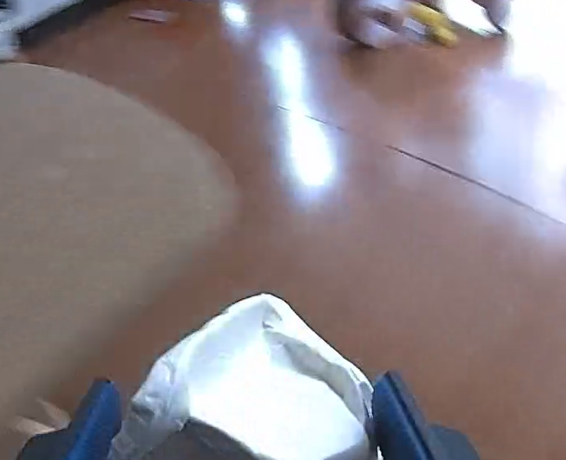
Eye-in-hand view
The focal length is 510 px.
The distance from the camera to point column 425, row 138 is 1091 mm.
In this photo, of point column 385, row 105 and point column 143, row 268, the more distant one is point column 385, row 105.
Looking through the camera, point column 134, row 421 is about 94 mm away.
In this image, the depth of point column 251, row 422 is roughly 98 mm.
distance from point column 425, row 138 to point column 251, row 422 is roughly 1075 mm
